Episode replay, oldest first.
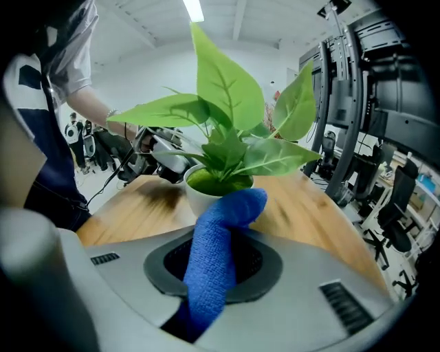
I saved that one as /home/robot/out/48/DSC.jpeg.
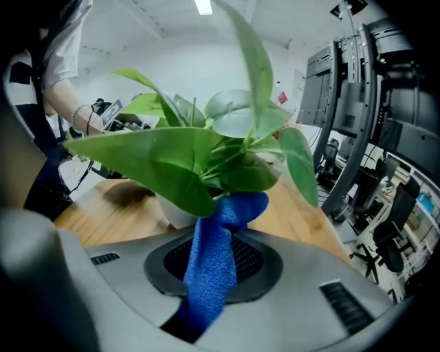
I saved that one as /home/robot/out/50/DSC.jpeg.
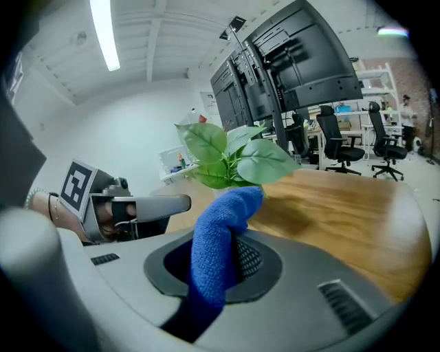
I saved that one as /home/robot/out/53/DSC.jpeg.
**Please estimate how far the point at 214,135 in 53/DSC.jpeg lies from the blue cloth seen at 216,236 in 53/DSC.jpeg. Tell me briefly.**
0.128 m or so.

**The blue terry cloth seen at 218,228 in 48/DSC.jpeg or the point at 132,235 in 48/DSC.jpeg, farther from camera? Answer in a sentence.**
The point at 132,235 in 48/DSC.jpeg is further away.

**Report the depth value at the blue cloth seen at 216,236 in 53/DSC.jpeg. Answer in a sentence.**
That's 0.069 m.

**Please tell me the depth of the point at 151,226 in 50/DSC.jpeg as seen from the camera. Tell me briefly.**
Close to 0.138 m.

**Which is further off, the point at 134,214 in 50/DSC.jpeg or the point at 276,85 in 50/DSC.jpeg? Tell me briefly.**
Looks like the point at 276,85 in 50/DSC.jpeg.

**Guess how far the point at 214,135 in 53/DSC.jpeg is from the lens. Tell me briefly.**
0.145 m, roughly.

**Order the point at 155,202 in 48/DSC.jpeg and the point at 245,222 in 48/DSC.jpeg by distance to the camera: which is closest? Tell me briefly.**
The point at 245,222 in 48/DSC.jpeg.

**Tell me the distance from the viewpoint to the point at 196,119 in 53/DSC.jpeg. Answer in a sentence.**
That's 1.518 m.

